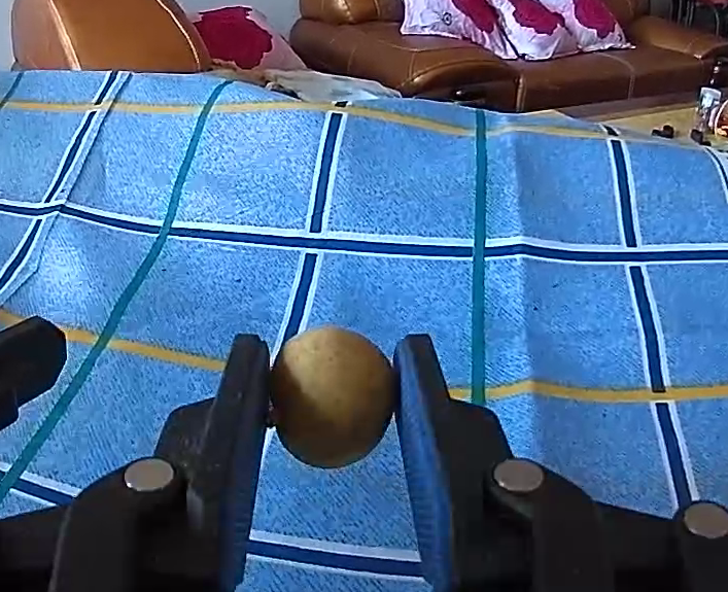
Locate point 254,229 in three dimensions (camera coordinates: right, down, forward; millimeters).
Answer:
(-53, -32, 306)

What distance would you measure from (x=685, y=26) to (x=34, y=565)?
395.3cm

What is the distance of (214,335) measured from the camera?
0.861 feet

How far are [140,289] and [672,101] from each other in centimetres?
286.1

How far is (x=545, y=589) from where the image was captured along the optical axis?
61 millimetres

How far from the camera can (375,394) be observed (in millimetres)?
113

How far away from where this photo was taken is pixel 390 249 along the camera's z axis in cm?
29.6

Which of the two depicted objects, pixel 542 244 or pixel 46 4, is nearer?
pixel 542 244

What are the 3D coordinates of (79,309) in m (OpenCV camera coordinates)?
(-0.128, 0.009, 0.266)

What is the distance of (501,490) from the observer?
0.258 ft

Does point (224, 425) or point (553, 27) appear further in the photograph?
point (553, 27)

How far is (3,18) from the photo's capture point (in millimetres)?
1950

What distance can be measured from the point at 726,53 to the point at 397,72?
6.650 ft

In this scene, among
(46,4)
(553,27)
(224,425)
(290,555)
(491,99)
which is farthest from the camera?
(553,27)

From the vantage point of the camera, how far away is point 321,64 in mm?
2234

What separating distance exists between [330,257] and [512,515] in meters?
0.229

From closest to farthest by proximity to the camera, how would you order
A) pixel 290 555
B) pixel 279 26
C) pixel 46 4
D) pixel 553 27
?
pixel 290 555 → pixel 46 4 → pixel 553 27 → pixel 279 26

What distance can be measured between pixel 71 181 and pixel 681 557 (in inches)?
13.42

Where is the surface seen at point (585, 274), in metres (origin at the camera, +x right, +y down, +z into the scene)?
(0.102, -0.008, 0.281)

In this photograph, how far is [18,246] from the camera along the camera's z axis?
0.991 ft

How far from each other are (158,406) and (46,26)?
4.246 feet

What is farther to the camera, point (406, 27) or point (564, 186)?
point (406, 27)

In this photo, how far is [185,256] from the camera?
11.79 inches
